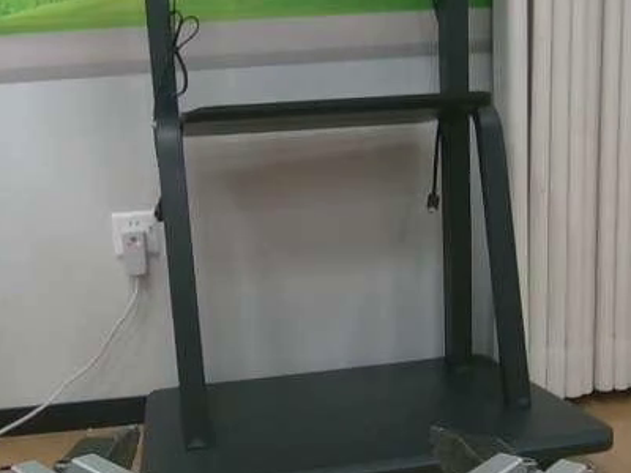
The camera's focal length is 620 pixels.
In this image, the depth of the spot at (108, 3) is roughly 115.6 centimeters.
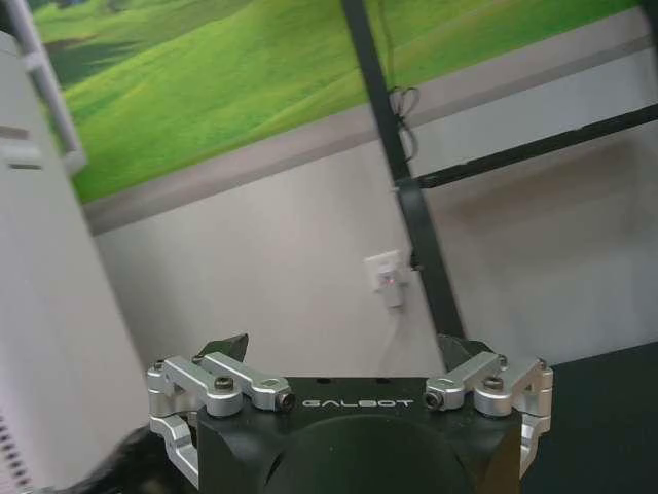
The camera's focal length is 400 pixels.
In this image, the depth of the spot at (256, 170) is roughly 97.4 centimeters.
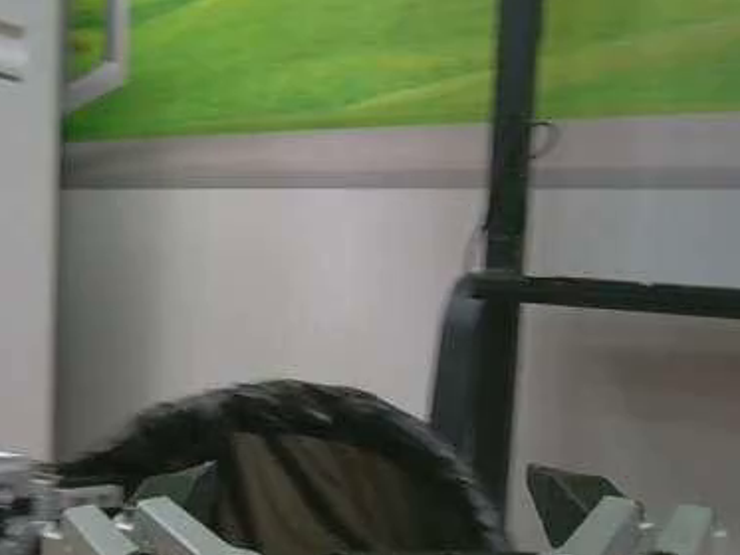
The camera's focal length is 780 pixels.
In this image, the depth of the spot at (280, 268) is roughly 118.7 centimeters.
